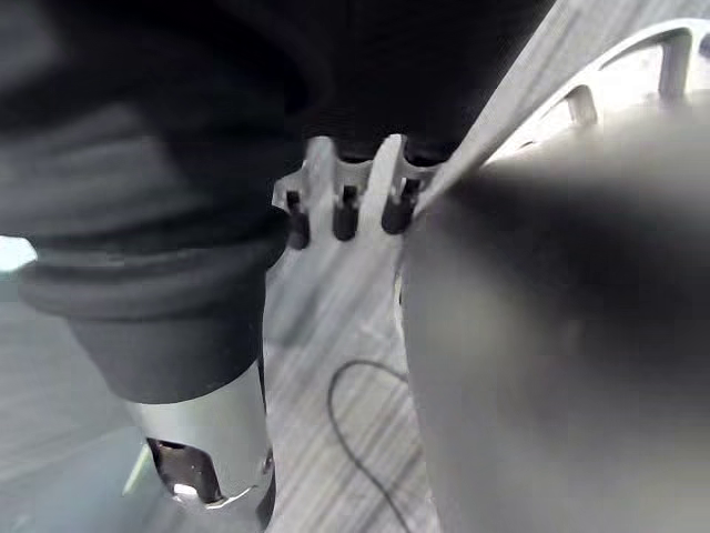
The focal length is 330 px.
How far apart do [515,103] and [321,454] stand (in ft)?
2.26

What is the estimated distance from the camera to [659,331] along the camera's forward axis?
0.08m

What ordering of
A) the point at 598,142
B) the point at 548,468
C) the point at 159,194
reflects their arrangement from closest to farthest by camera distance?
the point at 159,194 → the point at 548,468 → the point at 598,142

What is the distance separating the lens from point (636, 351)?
3.13 inches

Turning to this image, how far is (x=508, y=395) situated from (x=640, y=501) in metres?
0.04

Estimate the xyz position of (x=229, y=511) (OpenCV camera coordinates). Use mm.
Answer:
(-26, 51, 74)

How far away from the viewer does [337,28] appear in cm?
4.3

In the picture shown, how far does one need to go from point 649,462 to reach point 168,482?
10.3 cm

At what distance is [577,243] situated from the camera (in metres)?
0.11

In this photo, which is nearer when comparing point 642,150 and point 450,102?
point 450,102

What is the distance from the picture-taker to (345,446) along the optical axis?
0.60 meters

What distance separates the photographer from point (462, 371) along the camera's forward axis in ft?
0.38

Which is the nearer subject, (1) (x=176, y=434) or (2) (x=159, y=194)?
(2) (x=159, y=194)

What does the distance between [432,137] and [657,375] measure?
74 millimetres

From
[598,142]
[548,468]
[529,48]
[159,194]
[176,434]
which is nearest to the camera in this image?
[159,194]

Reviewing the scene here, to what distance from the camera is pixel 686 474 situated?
6.1 centimetres

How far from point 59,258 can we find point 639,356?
11.4 centimetres

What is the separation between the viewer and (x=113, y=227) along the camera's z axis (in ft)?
0.13

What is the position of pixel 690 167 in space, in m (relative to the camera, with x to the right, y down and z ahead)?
(0.111, -0.036, 0.105)

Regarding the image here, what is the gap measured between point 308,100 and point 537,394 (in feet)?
0.30

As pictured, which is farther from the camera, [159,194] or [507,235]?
[507,235]

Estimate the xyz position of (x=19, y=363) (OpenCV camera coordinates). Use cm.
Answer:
(-43.1, 11.1, 43.6)

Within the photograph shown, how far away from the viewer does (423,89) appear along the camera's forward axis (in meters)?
0.06
